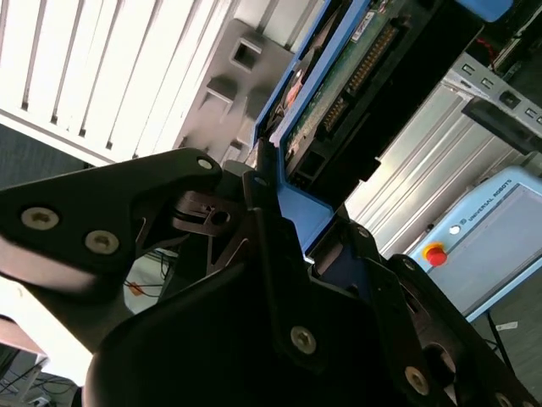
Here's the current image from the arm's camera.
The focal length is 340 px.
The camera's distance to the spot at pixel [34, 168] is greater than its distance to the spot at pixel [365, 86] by 50.0 inches.
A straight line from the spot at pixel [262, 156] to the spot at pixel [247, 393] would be 3.9 inches long.
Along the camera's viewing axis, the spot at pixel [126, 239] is 2.8 inches out.
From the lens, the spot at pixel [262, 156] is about 5.6 inches away.
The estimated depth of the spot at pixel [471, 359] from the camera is 3.5 inches.
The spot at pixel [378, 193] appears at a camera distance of 20.9 inches.
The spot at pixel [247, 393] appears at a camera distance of 2.3 inches.
